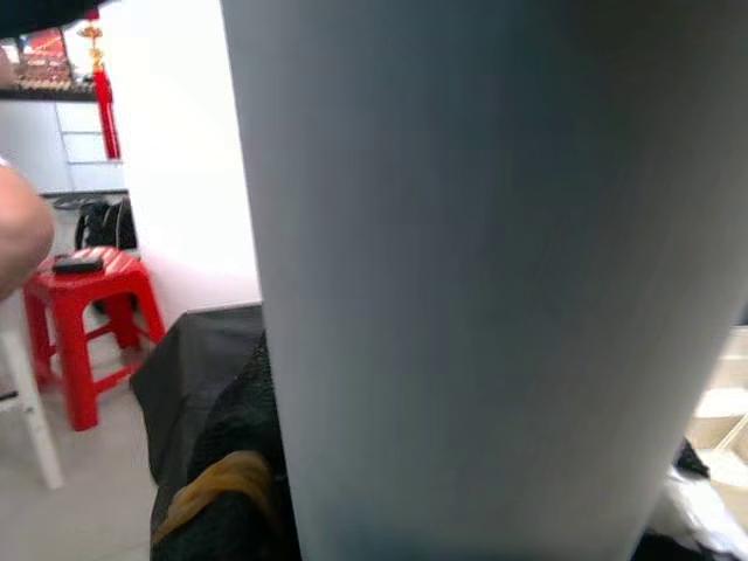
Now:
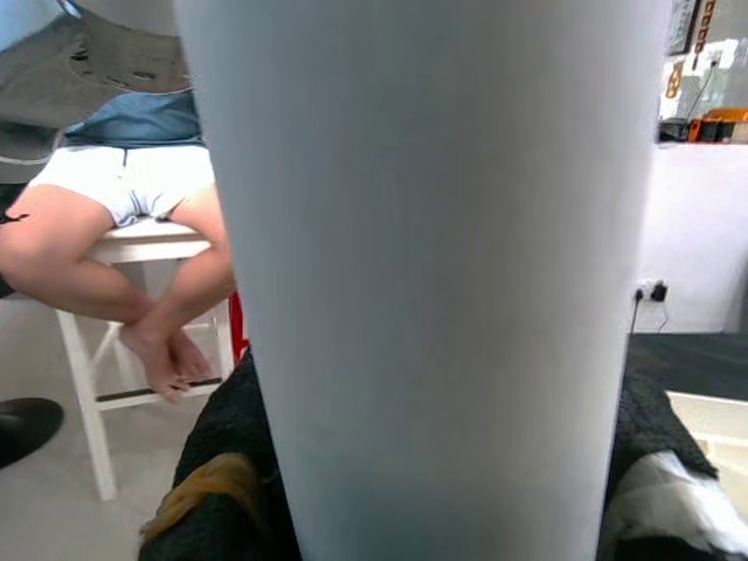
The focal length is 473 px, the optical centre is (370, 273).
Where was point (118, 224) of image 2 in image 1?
out of view
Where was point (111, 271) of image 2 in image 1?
out of view
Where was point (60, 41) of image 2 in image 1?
out of view
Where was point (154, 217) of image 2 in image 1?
out of view
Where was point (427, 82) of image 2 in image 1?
out of view
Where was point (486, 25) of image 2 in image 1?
out of view
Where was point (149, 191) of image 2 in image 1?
out of view
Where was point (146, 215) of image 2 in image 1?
out of view
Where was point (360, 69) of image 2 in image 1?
out of view
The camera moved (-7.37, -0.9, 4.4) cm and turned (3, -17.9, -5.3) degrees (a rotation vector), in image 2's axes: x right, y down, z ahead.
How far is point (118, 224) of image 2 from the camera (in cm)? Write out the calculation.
Same point in image 1: out of view, so can't triangulate
Depth by eye ≈ 91.5 cm
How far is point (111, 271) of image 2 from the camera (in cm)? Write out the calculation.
Same point in image 1: out of view, so can't triangulate
Depth by eye ≈ 90.9 cm
